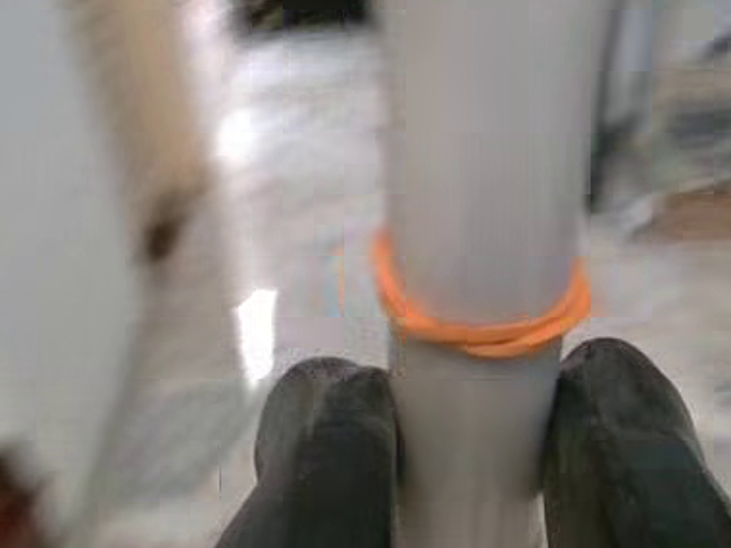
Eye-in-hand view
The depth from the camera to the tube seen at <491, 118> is 0.068m.
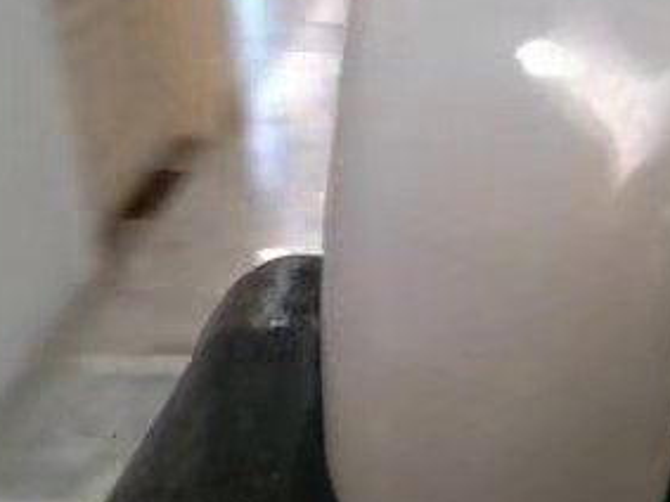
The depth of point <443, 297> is 0.053m.
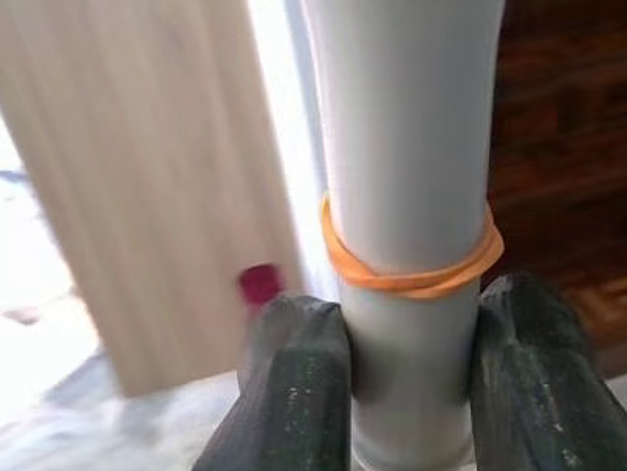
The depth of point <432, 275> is 0.077m.
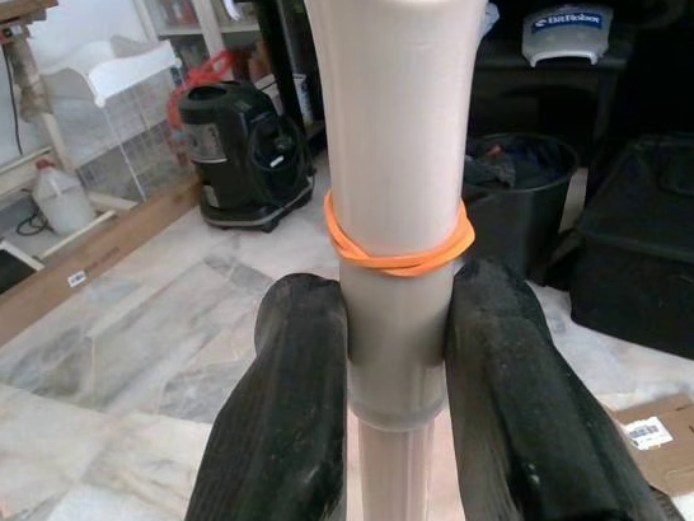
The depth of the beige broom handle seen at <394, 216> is 0.077m.
